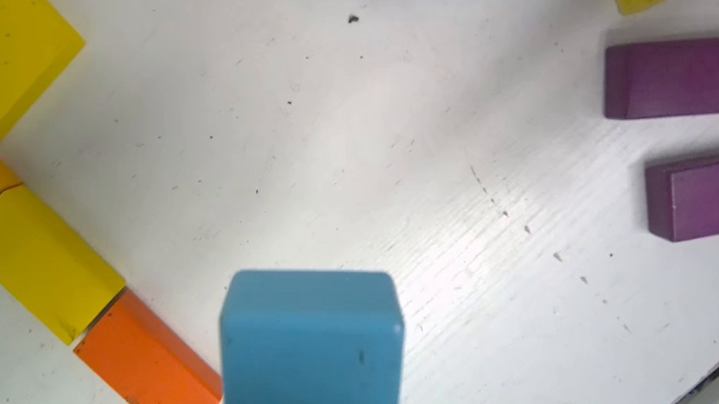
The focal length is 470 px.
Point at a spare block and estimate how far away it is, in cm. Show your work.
Location: (687, 75)
Edges: (687, 39), (691, 115)
Span in the image = sqrt((691 - 687)**2 + (115 - 39)**2) = 76 px
Physical span ~ 2.9 cm
Depth = focal length * physical span / span in the image = 470 * 2.9 / 76 = 17.9 cm
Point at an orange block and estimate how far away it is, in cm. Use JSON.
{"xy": [147, 370], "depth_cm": 20.2}
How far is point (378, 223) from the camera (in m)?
0.21
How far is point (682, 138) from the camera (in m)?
0.20
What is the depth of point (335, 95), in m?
0.20
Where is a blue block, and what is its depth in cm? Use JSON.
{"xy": [308, 396], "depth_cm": 7.7}
